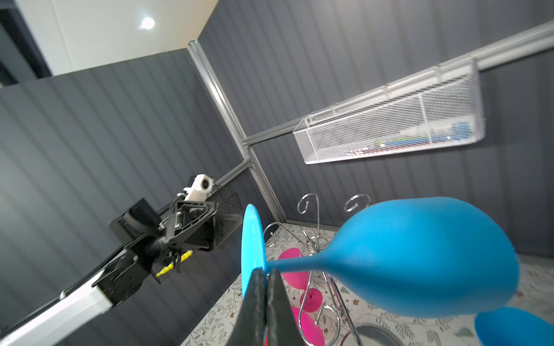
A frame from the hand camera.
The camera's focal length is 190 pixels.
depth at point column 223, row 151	94.3 centimetres
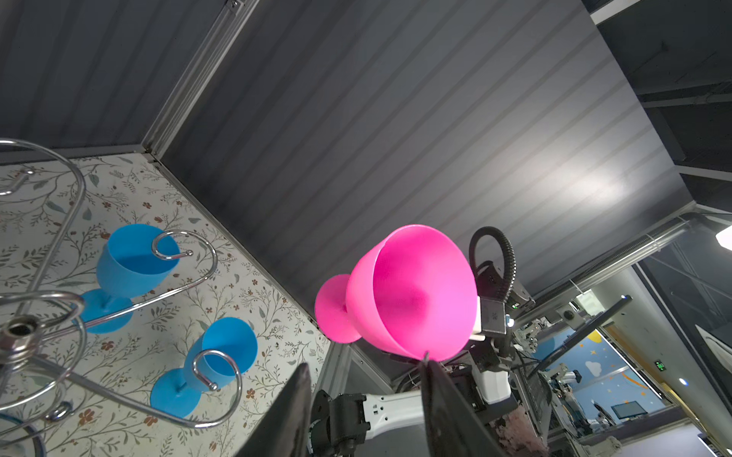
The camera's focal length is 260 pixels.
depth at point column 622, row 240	63.5 centimetres
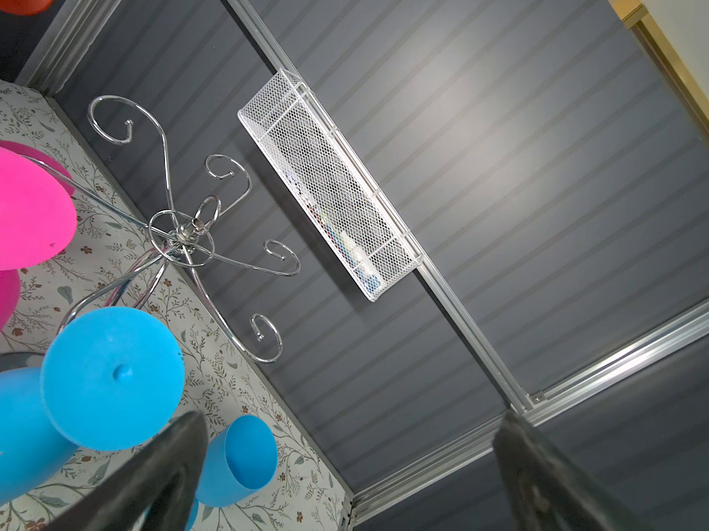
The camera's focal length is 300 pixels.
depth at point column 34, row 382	18.8 centimetres
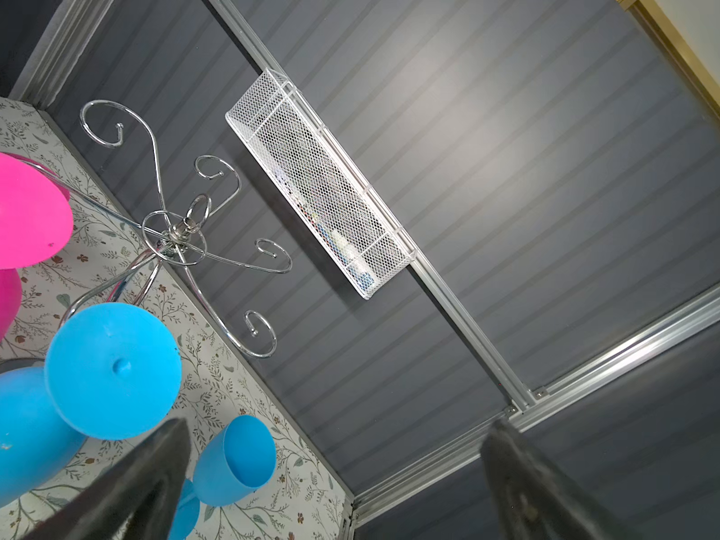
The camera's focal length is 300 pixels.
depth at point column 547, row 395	63.3 centimetres
